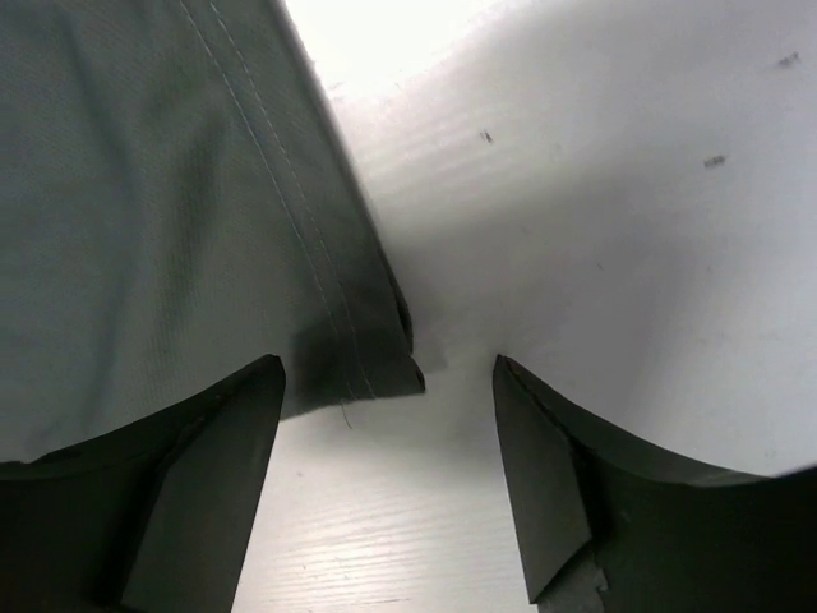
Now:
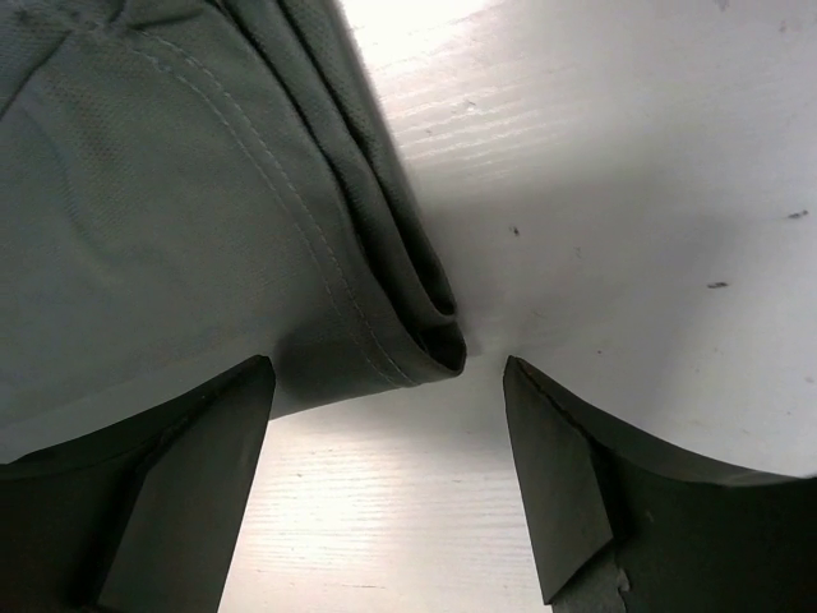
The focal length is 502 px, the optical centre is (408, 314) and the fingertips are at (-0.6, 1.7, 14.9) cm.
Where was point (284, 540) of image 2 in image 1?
[294, 558]
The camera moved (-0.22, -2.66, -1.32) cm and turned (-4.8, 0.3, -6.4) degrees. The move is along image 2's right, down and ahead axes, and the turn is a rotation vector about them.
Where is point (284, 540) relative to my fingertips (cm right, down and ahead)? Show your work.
In image 1: (294, 558)
Lens distortion: small
Without the rotation = (294, 558) rotated by (4.8, -0.3, 6.4) degrees = (272, 495)
Disparity in y = 495 - 540 = -45 px
Pixels from centre = 495 - 314 = 181 px
Depth = (focal length * move down - pixels from centre * move ahead) / disparity = (502 * (-2.66) - 181 * (-1.32)) / (-45) = (-1335.32 - (-238.92)) / (-45) = -1096.4 / (-45) = 24.4 cm
Right of the camera = (x - centre x) * depth / focal length = (284 - 408) * 24.4 / 502 = -6.0 cm
Down from the camera = (y - centre y) * depth / focal length = (540 - 314) * 24.4 / 502 = 11.0 cm
Offset = (right, down, depth) - fingertips = (-6.0, 11.0, 24.4) - (-0.6, 1.7, 14.9) = (-5.4, 9.3, 9.5) cm
Would closing now pinch that exact spot? no
